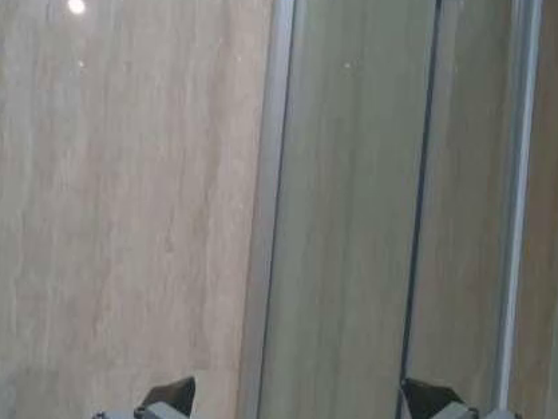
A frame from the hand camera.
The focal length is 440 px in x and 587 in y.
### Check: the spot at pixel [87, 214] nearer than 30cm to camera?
No.

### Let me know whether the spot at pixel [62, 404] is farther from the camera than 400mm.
Yes.

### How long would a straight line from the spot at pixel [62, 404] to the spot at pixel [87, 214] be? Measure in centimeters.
The distance is about 23.3cm.

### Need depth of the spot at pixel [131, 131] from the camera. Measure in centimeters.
Close to 71.9cm.

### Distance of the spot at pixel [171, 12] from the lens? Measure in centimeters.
Roughly 74.3cm from the viewpoint.

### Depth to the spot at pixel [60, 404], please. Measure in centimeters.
The spot at pixel [60, 404] sits about 68.0cm away.

